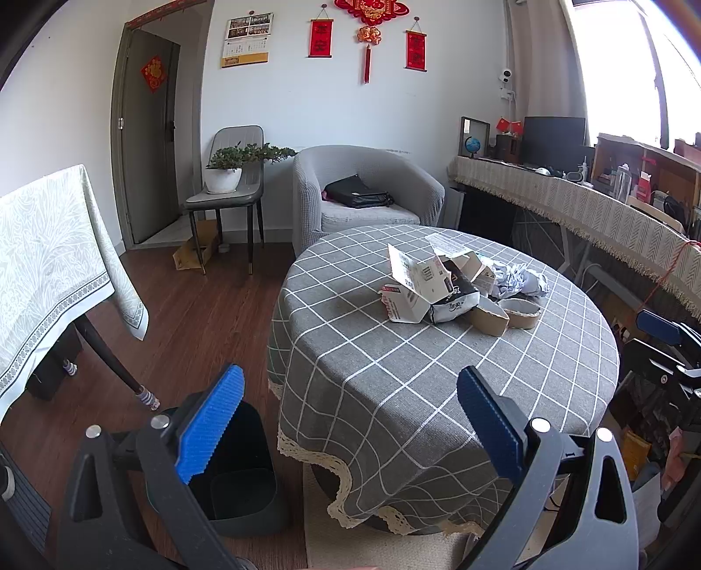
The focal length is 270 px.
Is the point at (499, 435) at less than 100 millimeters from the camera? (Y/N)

Y

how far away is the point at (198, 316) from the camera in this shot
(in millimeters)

~1056 millimeters

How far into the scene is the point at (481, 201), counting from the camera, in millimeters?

~1506 millimeters

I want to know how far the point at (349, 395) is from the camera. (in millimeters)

~190 millimeters

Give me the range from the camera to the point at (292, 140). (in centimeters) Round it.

~148 centimeters

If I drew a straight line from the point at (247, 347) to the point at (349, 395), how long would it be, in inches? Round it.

~33 inches

